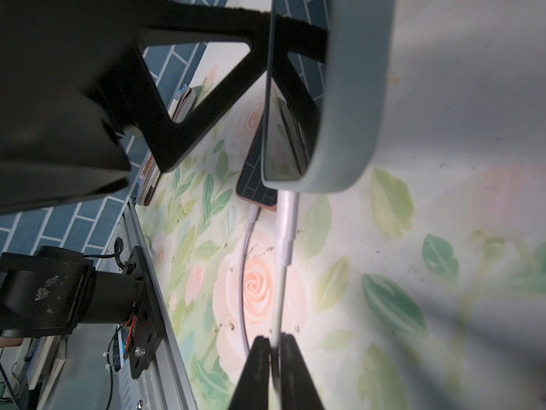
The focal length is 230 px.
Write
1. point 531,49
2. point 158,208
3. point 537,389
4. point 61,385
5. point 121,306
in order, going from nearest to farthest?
point 537,389 < point 531,49 < point 121,306 < point 158,208 < point 61,385

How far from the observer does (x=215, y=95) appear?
88mm

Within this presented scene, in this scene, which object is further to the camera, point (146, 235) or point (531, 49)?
point (146, 235)

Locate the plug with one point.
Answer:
[286,227]

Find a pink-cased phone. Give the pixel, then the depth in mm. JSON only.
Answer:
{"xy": [253, 178], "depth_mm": 220}

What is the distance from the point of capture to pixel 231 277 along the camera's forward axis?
215 mm

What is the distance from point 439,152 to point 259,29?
11.0 cm

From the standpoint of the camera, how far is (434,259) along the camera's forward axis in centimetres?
11.5

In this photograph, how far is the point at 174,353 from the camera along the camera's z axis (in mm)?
241

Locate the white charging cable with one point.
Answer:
(279,305)

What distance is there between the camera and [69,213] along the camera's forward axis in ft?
1.664

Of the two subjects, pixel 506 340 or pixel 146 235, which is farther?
pixel 146 235

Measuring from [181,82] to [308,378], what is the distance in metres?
0.626

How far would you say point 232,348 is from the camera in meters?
0.187

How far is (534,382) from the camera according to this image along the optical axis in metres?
0.083

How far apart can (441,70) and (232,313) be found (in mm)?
221

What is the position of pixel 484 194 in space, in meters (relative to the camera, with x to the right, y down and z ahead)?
(0.099, -0.004, 0.110)

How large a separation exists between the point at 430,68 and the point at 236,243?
0.634 feet

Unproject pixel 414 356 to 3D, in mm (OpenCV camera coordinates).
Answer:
(67, 67, 108)

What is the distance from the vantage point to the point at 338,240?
6.02 inches
